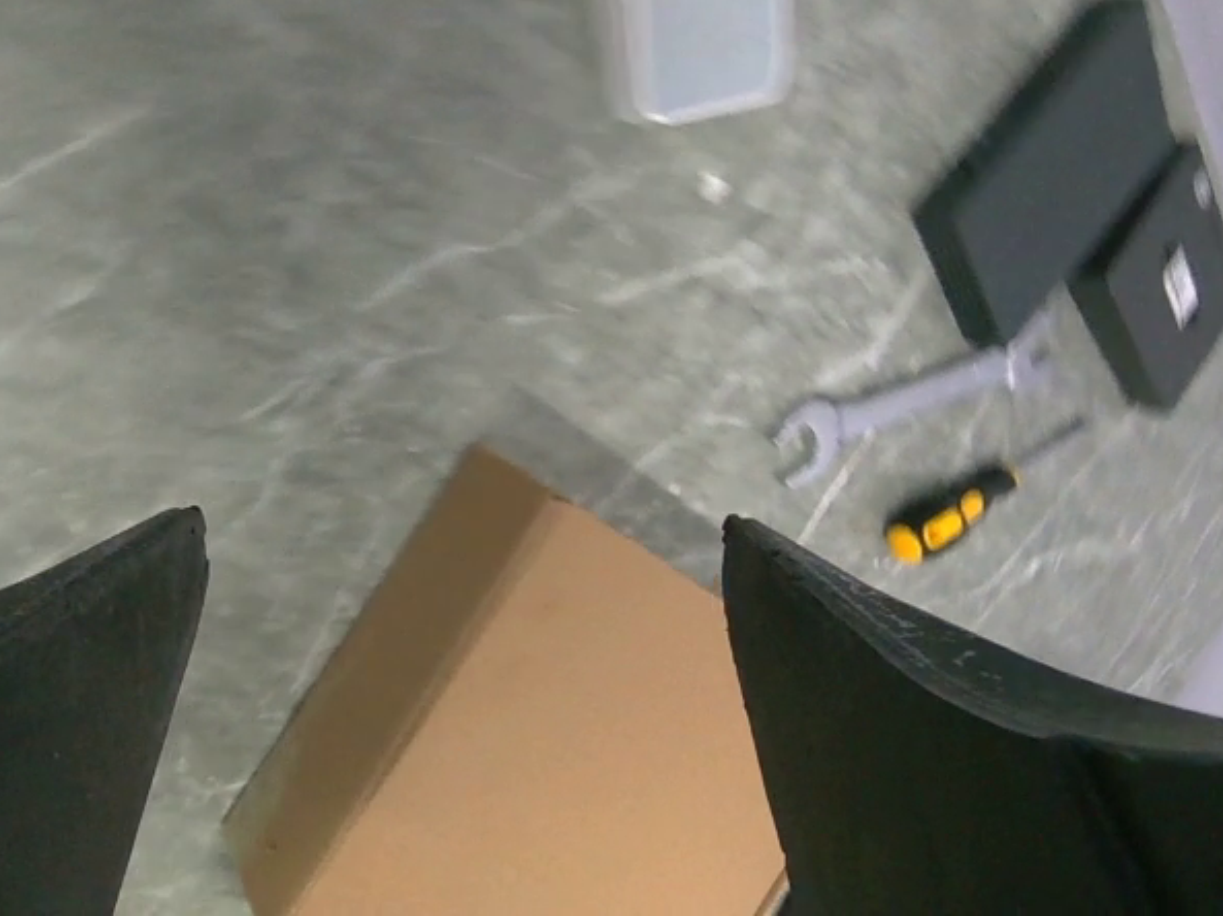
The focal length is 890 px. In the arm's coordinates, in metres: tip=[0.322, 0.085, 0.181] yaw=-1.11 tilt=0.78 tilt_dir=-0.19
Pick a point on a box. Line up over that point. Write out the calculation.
Box: pixel (508, 772)
Going straight down, the gripper lands at: (211, 346)
Offset right in the picture ≈ 0.081 m
Offset up in the picture ≈ -0.158 m
Picture right, in the arm's axes = (cos(yaw), sin(yaw)) = (cos(-1.11), sin(-1.11)) = (0.445, -0.896)
Picture up, in the arm's axes = (-sin(yaw), cos(yaw)) = (0.896, 0.445)
Move = offset right × picture right + offset up × picture up = 0.081 × (0.445, -0.896) + (-0.158) × (0.896, 0.445) = (-0.106, -0.143) m
Goal = tip + move = (0.322, 0.085) + (-0.106, -0.143) = (0.216, -0.058) m
Length of the move = √((-0.106)² + (-0.143)²) = 0.178 m
Already lined up (within 0.02 m)? 0.178 ≥ 0.02, so no
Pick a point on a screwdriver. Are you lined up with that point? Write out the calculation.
Screwdriver: pixel (939, 514)
Going straight down, the gripper lands at: (211, 346)
Offset right in the picture ≈ 0.376 m
Offset up in the picture ≈ -0.125 m
Picture right, in the arm's axes = (cos(yaw), sin(yaw)) = (cos(-1.11), sin(-1.11)) = (0.445, -0.896)
Picture up, in the arm's axes = (-sin(yaw), cos(yaw)) = (0.896, 0.445)
Move = offset right × picture right + offset up × picture up = 0.376 × (0.445, -0.896) + (-0.125) × (0.896, 0.445) = (0.055, -0.393) m
Goal = tip + move = (0.322, 0.085) + (0.055, -0.393) = (0.377, -0.308) m
Length of the move = √(0.055² + (-0.393)²) = 0.397 m
Lined up (within 0.02 m)? 0.397 ≥ 0.02, so no
